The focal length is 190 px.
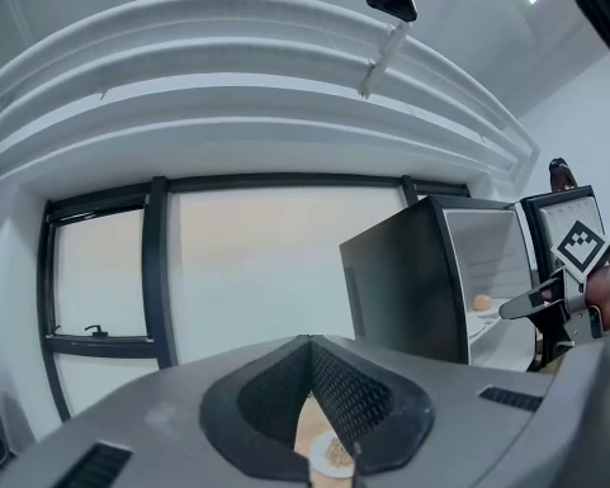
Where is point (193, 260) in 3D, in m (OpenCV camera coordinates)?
(-0.588, 0.088, 0.926)

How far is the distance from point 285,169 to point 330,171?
29.4cm

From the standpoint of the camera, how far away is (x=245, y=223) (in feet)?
3.385

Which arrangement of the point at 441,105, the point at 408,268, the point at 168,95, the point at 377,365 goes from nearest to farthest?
the point at 377,365 < the point at 408,268 < the point at 168,95 < the point at 441,105

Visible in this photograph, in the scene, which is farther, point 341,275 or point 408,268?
point 341,275

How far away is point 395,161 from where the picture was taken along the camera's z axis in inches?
45.30

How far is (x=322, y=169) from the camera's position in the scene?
114.6 cm

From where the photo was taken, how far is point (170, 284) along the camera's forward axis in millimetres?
867

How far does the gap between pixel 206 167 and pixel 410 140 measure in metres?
1.297

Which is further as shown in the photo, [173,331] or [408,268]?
[173,331]

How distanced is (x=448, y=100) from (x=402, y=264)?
124.2 centimetres

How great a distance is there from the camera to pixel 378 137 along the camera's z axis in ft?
3.349

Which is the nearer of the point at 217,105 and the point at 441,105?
the point at 217,105

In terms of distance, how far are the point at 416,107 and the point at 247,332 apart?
1576 mm

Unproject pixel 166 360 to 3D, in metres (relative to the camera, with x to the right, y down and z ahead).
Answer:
(-0.657, 0.558, 0.713)

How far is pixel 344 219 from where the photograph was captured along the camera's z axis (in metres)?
1.174

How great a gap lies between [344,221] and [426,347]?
952 mm

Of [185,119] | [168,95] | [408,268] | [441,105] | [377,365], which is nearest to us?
[377,365]

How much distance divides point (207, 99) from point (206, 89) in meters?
0.056

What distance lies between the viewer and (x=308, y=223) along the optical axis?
1.114m

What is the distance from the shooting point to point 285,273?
1013 mm

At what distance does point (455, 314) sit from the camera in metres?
0.226

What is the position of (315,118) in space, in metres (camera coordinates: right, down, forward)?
(0.056, -0.686, 0.933)
